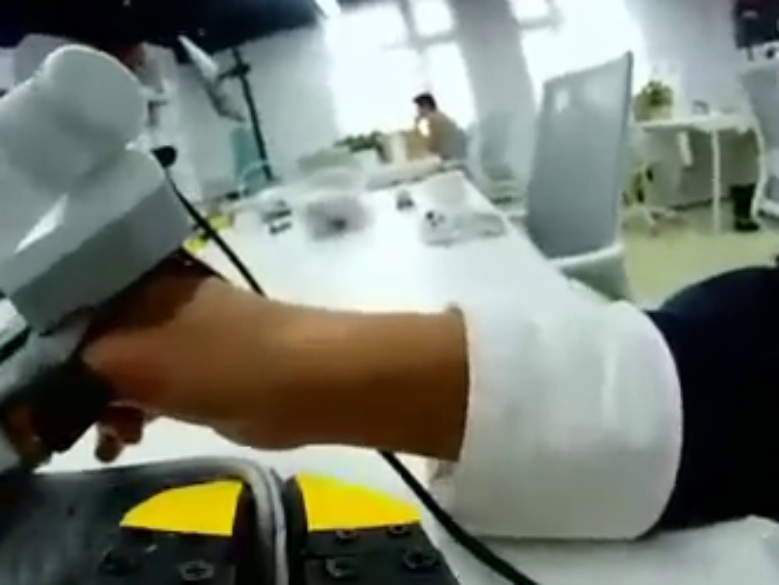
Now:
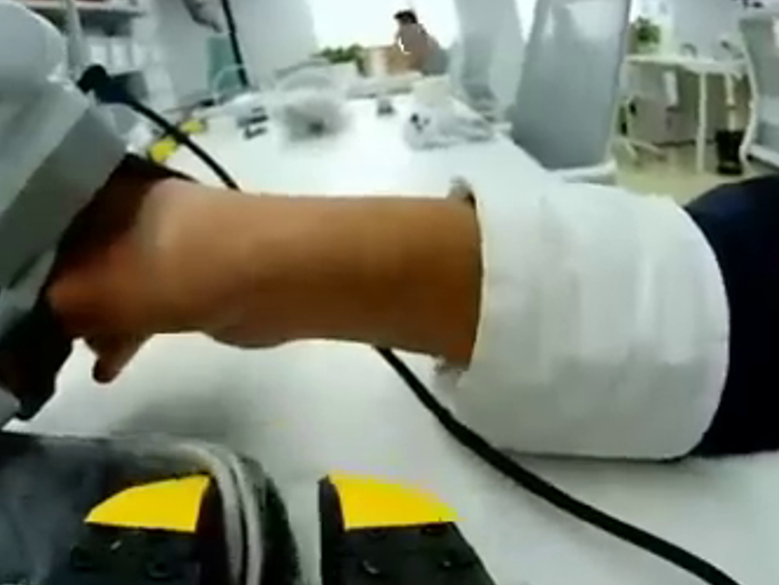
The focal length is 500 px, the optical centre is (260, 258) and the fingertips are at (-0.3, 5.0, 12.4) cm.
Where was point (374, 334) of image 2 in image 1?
[376, 438]
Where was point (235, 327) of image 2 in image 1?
[251, 428]
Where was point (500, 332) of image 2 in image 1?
[485, 428]
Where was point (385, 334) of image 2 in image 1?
[387, 438]
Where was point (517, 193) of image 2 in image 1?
[500, 309]
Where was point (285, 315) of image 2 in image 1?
[297, 419]
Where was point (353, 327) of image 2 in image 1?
[357, 431]
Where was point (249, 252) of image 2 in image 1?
[268, 356]
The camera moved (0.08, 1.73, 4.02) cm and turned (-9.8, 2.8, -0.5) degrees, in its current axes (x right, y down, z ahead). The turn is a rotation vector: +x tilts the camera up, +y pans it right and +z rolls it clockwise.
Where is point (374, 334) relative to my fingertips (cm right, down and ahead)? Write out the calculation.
Same point in image 1: (376, 438)
Lens distortion: too large to triangulate
Estimated depth ~ 15.9 cm
Right of the camera = (x - centre x) * depth / focal length = (374 - 260) * 15.9 / 500 = 3.6 cm
Down from the camera = (y - centre y) * depth / focal length = (334 - 258) * 15.9 / 500 = 2.4 cm
Offset = (right, down, depth) - fingertips = (3.6, 2.4, 15.9) - (-0.3, 5.0, 12.4) = (3.9, -2.6, 3.5) cm
Would the fingertips close on that exact spot? no
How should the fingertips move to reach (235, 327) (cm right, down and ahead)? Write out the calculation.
Same point in image 1: (251, 428)
Lens distortion: too large to triangulate
Estimated depth ~ 16.1 cm
Right of the camera = (x - centre x) * depth / focal length = (235 - 260) * 16.1 / 500 = -0.8 cm
Down from the camera = (y - centre y) * depth / focal length = (327 - 258) * 16.1 / 500 = 2.2 cm
Offset = (right, down, depth) - fingertips = (-0.8, 2.2, 16.1) - (-0.3, 5.0, 12.4) = (-0.5, -2.8, 3.7) cm
Would the fingertips close on that exact spot? no
